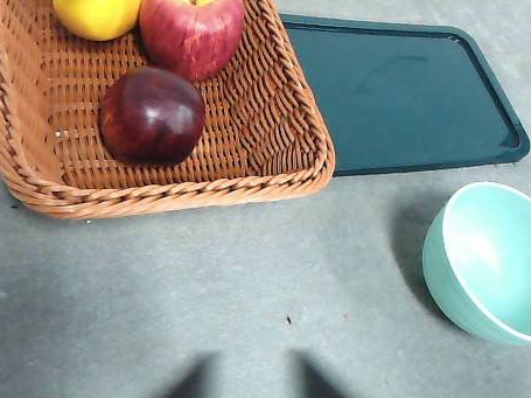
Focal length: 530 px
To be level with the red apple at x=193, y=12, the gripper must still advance 26 centimetres.
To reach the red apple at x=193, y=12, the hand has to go left.
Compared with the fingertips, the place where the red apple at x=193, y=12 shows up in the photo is higher.
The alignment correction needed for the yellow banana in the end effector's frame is 10 centimetres left and 9 centimetres up.
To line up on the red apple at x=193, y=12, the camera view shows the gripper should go up.
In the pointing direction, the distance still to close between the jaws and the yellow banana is 25 centimetres.
